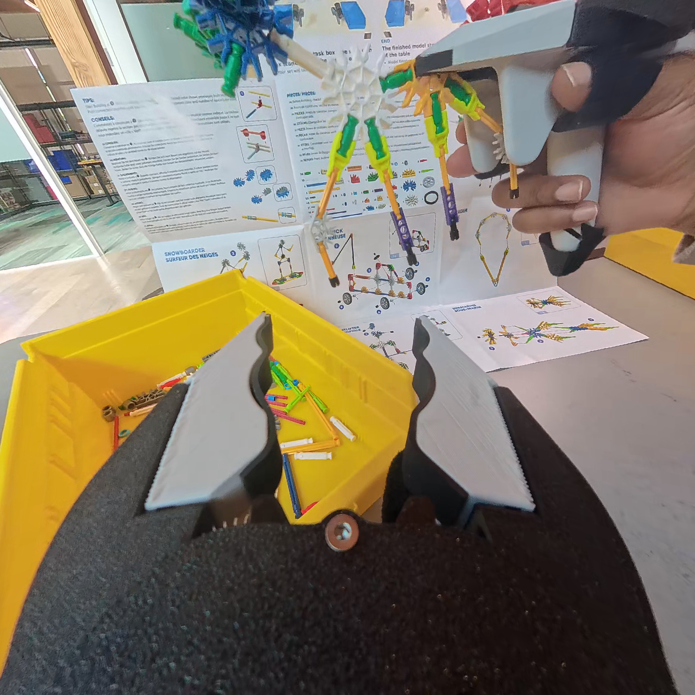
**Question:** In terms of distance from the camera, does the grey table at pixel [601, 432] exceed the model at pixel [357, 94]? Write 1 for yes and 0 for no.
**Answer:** 1

